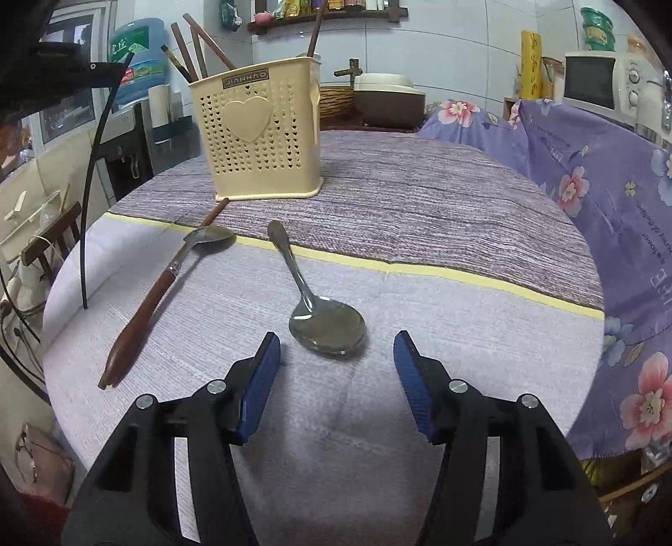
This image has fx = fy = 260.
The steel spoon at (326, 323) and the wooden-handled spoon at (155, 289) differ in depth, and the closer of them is the steel spoon.
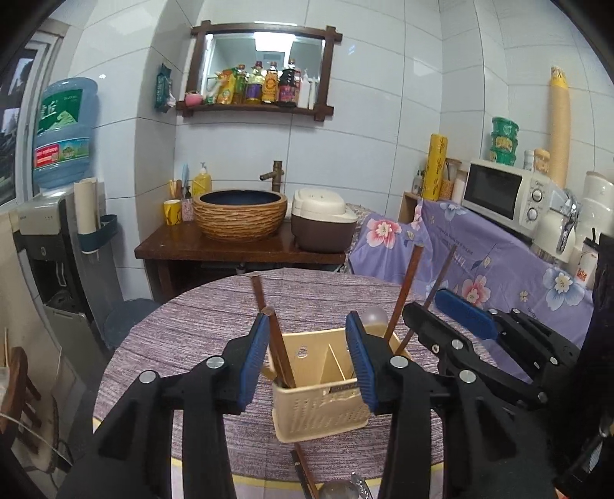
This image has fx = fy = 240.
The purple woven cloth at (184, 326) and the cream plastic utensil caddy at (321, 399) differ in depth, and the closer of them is the cream plastic utensil caddy.
